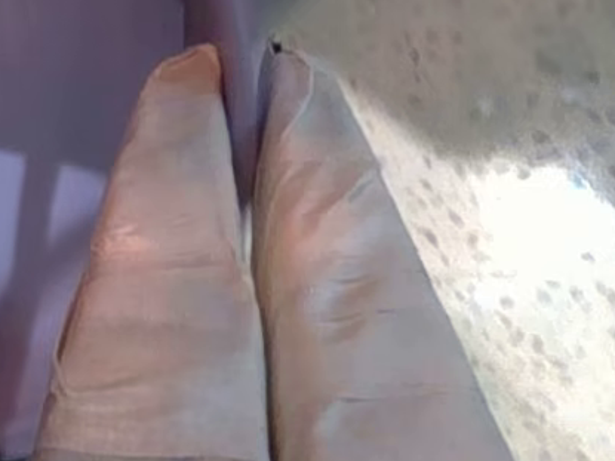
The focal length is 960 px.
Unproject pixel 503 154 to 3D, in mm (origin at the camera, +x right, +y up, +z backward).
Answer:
(36, 15, -188)

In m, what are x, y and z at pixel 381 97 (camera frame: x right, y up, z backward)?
(0.014, 0.026, -0.188)

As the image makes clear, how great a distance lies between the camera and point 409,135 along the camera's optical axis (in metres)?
0.191

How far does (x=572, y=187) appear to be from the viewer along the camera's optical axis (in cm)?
18.8

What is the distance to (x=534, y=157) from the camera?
187mm

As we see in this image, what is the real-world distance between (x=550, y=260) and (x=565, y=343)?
2.0cm

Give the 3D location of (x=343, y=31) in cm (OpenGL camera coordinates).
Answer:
(0.6, 3.8, -18.3)

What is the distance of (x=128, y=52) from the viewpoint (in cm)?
15.6

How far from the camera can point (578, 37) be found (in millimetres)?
173

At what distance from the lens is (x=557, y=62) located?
0.578 feet

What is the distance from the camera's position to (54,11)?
0.518 feet

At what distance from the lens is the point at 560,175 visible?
187mm

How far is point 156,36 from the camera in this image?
153mm
